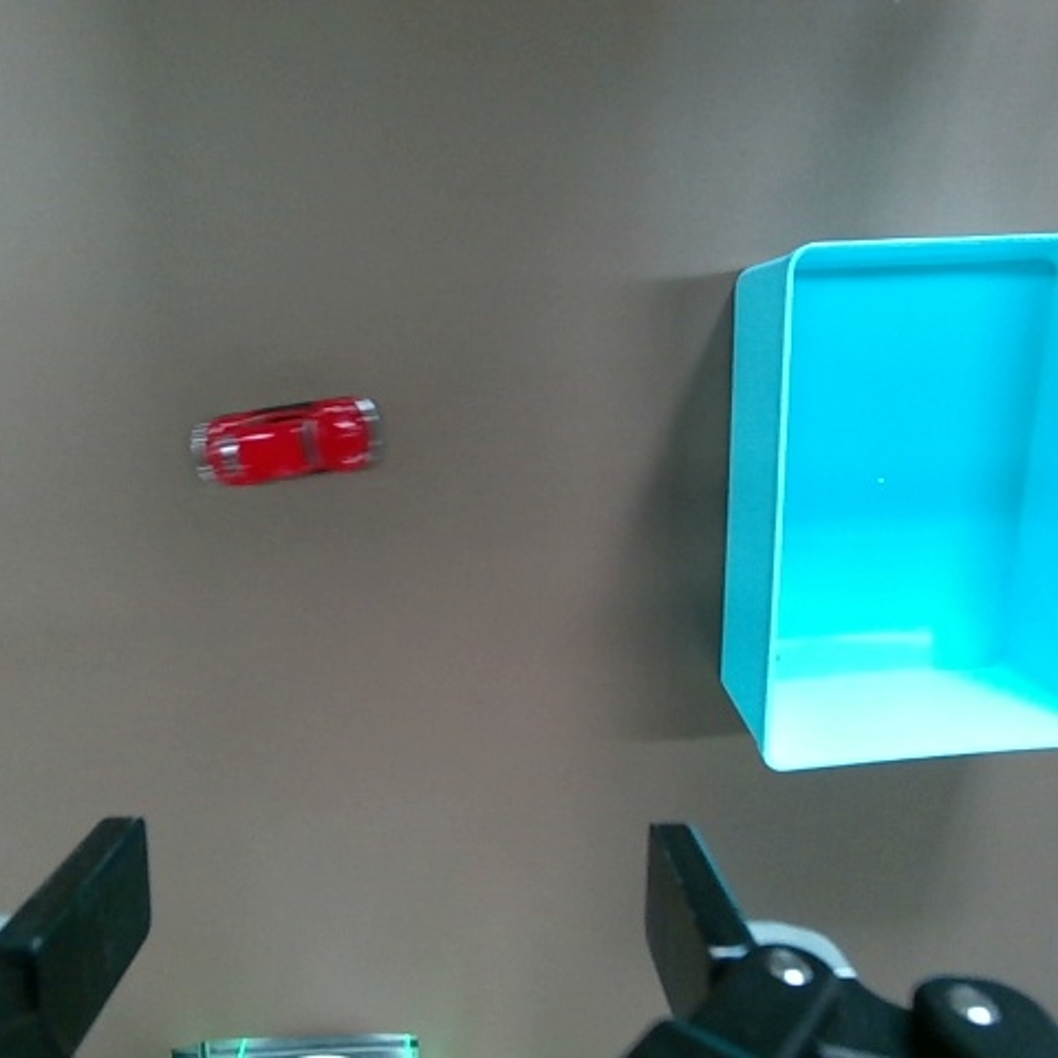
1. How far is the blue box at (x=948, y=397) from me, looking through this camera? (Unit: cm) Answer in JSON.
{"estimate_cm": 58.8}
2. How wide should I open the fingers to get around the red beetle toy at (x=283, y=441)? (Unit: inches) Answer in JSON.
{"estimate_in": 1.8}
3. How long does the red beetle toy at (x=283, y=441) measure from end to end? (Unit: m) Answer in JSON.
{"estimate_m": 0.124}
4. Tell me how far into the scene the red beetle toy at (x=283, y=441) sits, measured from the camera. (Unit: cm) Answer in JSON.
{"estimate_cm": 53.3}
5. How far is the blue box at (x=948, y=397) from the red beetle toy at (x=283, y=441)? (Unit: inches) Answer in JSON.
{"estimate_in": 17.9}
